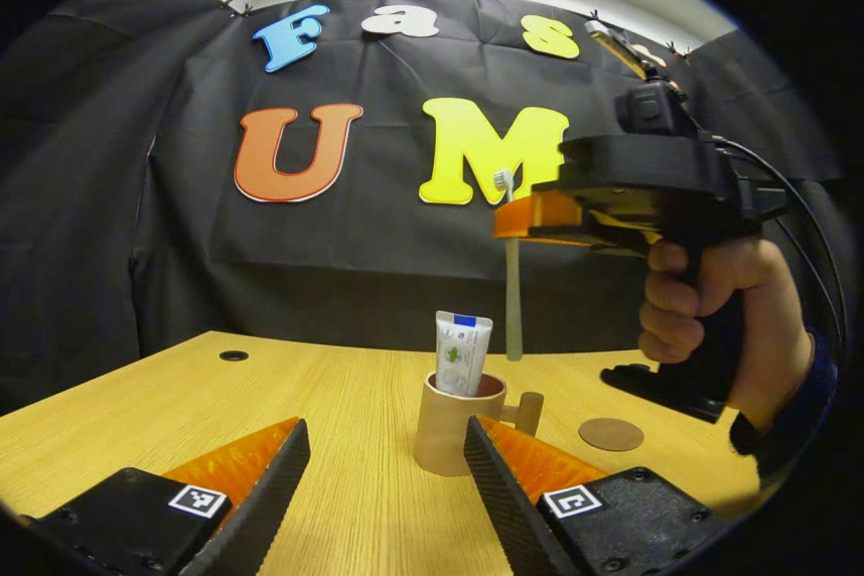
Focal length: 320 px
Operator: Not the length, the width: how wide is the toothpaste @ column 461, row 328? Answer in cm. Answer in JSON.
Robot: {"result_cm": 3.7}
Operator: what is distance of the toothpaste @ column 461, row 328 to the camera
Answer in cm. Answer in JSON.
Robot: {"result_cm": 23.0}
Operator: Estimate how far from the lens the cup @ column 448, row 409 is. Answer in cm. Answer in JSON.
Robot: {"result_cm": 23.0}
